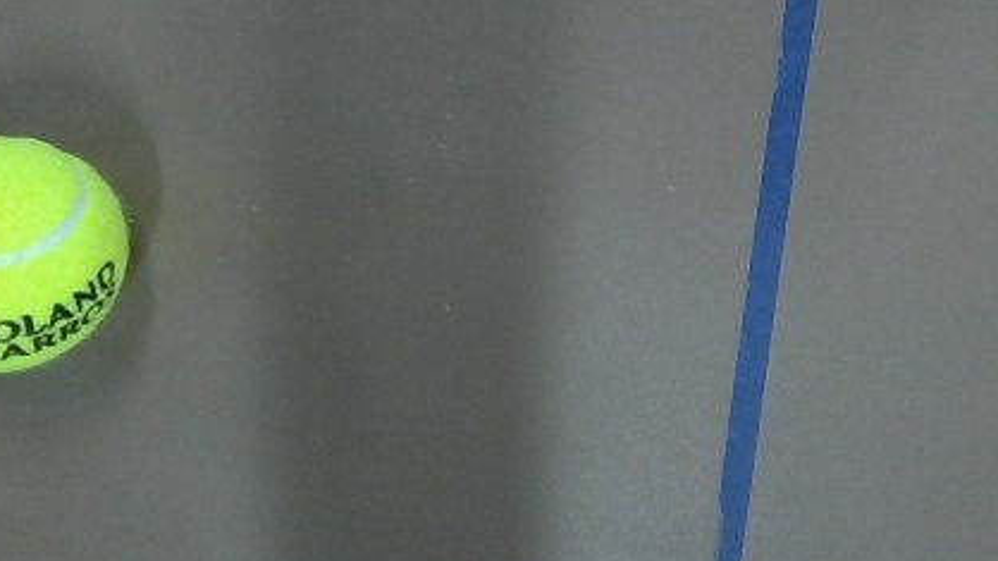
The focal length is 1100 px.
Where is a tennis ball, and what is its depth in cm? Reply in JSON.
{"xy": [13, 249], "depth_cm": 29.8}
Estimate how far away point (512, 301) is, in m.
0.359
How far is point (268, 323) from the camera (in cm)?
35.9
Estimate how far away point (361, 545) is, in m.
0.364
